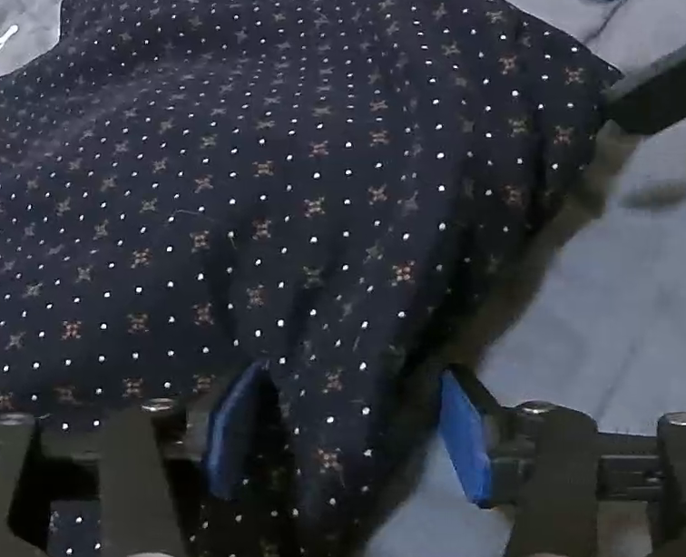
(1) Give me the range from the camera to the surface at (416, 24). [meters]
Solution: 0.203
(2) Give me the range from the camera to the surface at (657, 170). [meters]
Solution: 0.199
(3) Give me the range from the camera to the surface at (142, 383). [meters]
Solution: 0.157
